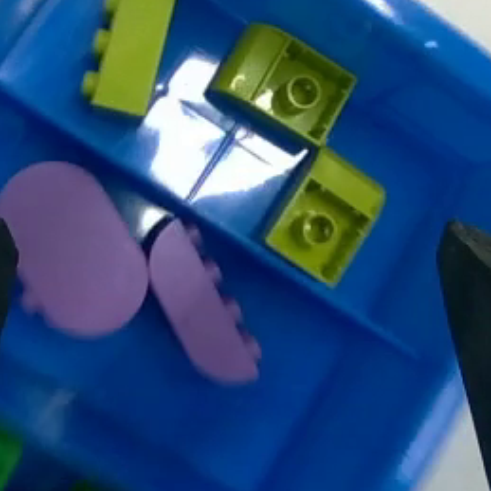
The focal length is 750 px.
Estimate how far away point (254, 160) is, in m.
0.301
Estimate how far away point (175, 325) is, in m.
0.261
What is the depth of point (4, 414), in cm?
22.7
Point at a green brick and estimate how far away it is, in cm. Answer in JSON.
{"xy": [129, 46], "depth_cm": 26.5}
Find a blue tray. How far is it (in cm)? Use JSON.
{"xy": [264, 488], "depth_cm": 28.9}
